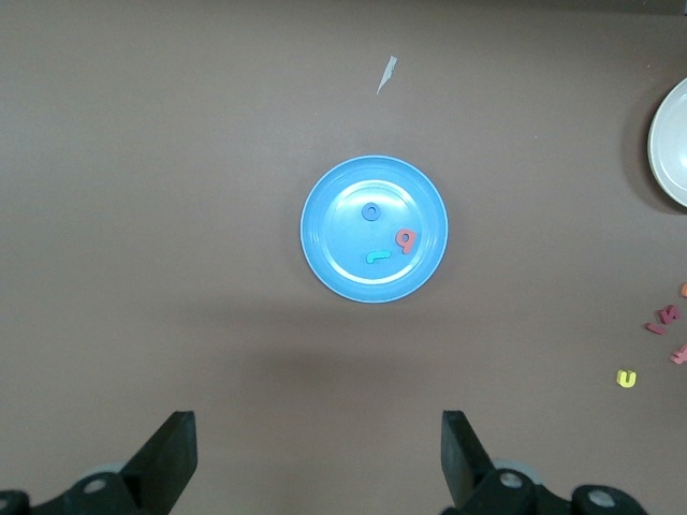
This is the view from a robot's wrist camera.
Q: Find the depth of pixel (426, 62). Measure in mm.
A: 562 mm
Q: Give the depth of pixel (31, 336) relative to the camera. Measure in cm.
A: 58.6 cm
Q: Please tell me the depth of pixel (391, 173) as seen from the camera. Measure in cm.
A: 56.5 cm
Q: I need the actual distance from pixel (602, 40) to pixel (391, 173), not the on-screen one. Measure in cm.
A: 34.3 cm
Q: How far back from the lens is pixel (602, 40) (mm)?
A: 565 mm
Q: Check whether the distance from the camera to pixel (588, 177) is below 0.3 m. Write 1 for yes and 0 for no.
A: 0
